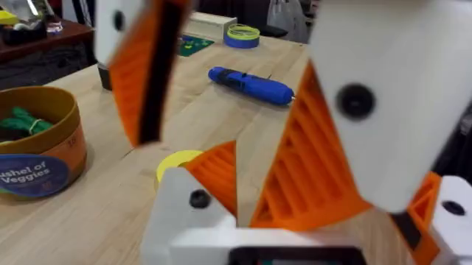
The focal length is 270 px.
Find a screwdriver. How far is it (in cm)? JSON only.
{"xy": [251, 84], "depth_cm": 57.2}
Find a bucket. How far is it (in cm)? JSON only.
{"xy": [37, 143], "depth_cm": 29.7}
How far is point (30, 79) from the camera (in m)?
2.510
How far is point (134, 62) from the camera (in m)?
0.172
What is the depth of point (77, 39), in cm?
122.4
